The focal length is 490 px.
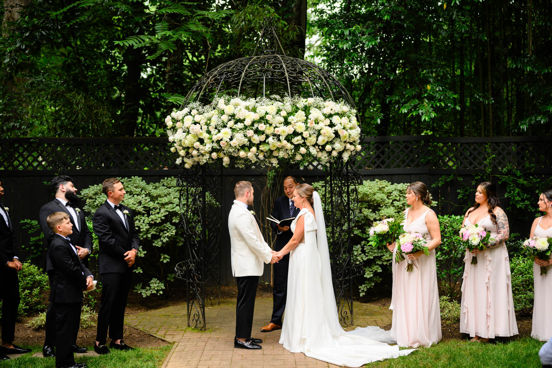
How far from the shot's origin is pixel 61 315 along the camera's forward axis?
469 cm

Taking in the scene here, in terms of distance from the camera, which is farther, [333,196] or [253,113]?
[333,196]

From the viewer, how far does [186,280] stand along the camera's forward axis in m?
6.23

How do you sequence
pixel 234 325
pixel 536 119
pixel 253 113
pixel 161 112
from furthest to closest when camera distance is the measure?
pixel 161 112, pixel 536 119, pixel 234 325, pixel 253 113

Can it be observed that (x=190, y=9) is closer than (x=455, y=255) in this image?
No

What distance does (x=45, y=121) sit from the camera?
9664mm

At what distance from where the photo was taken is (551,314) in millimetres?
5426

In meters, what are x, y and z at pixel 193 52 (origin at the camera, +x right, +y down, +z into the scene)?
(-1.69, -2.68, 9.91)

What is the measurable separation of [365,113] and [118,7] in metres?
6.50

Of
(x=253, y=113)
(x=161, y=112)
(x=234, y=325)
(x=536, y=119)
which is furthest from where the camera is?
(x=161, y=112)

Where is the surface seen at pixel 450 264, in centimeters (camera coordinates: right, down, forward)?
(288, 132, 800)

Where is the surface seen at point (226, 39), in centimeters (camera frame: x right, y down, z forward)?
(-97, -283, 953)

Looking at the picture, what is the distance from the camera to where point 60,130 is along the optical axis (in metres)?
9.34

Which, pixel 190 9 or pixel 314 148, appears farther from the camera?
pixel 190 9

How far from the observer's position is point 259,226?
28.9 feet

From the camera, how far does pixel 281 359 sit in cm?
509

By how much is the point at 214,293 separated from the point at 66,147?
3.61 meters

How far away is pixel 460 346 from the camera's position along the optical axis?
5.27 metres

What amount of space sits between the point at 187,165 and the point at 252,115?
46.7 inches

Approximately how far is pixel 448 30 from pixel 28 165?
305 inches

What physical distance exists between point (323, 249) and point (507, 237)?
2.10 metres

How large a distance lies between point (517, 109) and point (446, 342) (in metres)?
5.47

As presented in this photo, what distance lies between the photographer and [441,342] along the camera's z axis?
5.55 metres
